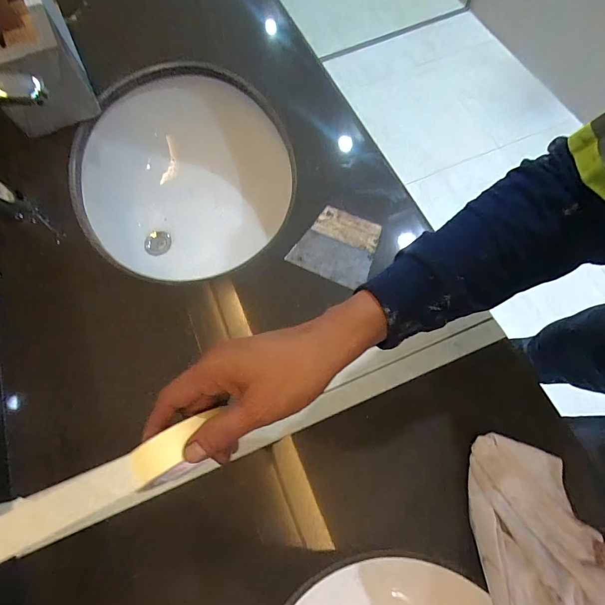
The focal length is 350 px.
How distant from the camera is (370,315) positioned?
0.835ft

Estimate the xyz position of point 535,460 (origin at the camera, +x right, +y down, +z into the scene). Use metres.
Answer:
(0.238, 0.162, 0.356)

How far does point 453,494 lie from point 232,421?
266mm

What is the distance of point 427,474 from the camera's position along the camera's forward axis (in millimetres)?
370

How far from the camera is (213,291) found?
1.561ft

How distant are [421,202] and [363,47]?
0.906 metres

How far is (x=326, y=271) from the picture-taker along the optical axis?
45.6 centimetres

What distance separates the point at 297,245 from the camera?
467mm

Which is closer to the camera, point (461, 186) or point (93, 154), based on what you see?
point (93, 154)

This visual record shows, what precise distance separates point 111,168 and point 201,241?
20.3 centimetres

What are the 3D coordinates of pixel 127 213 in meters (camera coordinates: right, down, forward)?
(-0.342, -0.173, 0.681)

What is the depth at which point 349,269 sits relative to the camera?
0.455m

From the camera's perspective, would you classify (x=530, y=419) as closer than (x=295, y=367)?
No

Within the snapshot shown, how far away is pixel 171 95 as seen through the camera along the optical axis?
26.00 inches

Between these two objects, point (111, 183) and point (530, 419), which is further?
point (111, 183)

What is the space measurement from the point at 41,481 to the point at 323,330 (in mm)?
383

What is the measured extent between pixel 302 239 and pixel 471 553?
0.392m

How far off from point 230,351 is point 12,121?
1.863 feet

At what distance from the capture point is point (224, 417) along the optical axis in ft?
0.778

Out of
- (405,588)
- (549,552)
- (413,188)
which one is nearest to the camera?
(549,552)

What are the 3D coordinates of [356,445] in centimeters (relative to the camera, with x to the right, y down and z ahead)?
(6.0, 15.8, 38.5)

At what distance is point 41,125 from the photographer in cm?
54.3

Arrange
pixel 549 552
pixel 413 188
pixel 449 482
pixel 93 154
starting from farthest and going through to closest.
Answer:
pixel 413 188 → pixel 93 154 → pixel 449 482 → pixel 549 552
